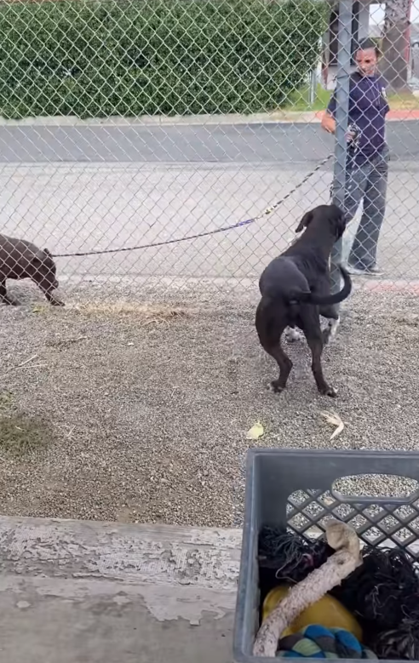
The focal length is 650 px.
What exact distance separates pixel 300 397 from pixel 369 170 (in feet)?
6.36

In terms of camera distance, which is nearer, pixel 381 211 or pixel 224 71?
pixel 381 211

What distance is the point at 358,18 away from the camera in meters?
3.83

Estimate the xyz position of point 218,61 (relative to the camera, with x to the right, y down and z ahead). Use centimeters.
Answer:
(17, -508, 1226)

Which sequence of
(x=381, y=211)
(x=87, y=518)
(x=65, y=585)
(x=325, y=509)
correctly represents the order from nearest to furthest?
(x=325, y=509) → (x=65, y=585) → (x=87, y=518) → (x=381, y=211)

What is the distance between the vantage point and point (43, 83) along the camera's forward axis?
13.7m

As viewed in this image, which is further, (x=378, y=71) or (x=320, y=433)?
(x=378, y=71)

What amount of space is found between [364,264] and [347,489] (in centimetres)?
291

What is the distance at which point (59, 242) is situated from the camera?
6938 mm

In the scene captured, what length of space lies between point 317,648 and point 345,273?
8.40ft

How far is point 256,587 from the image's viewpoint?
1444 millimetres

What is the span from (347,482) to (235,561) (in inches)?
32.6

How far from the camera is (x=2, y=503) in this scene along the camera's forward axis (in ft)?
9.26

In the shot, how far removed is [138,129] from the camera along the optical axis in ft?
42.7

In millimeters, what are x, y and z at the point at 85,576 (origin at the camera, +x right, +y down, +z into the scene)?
(-420, 830, 2205)

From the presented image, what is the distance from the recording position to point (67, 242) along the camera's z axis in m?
6.91

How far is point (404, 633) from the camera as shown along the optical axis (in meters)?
1.44

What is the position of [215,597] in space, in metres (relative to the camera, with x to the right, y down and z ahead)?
(0.02, 0.85, 2.08)

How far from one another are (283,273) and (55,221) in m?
4.89

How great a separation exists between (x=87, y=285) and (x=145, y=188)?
14.1 feet

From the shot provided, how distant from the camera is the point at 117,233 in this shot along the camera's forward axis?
281 inches

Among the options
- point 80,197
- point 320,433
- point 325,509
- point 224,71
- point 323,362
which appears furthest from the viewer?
point 224,71

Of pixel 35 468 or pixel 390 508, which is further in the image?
pixel 35 468
